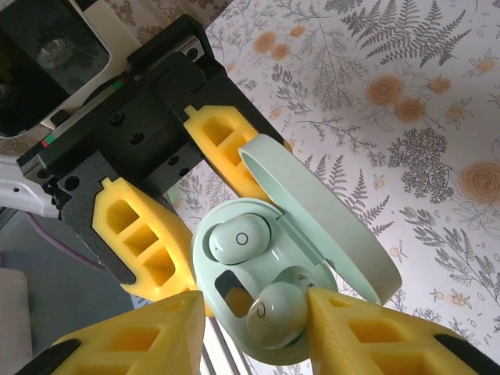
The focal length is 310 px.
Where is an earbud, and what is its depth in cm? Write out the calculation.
Location: (276, 318)
Edge pixels: (259, 345), (297, 287)
Apparent size = sqrt((297 - 259)**2 + (345 - 287)**2) = 69 px
Physical size ~ 1.9 cm
Depth = focal length * physical size / apparent size = 310 * 1.9 / 69 = 8.5 cm
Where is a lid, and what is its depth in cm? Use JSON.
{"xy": [313, 208], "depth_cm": 6.9}
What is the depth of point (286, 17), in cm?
47.7
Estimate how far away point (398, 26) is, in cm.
37.6
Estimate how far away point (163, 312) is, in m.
0.076
